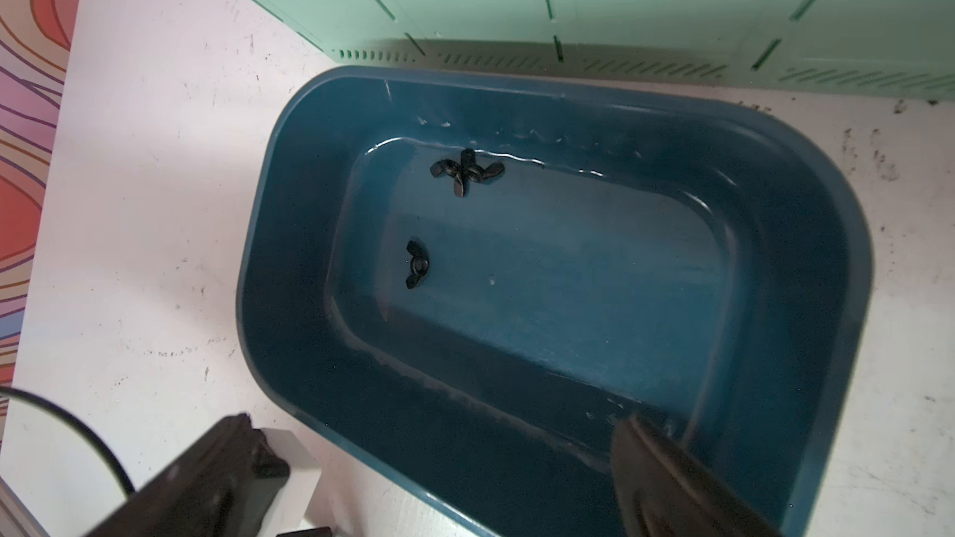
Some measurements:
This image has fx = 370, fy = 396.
The horizontal offset in the image from the tool tip to the glossy teal plastic tub at 653,275 is 10.3 cm right.
Along the gripper's pointing direction, the glossy teal plastic tub at 653,275 lies ahead of the fingertips by 9.2 cm.
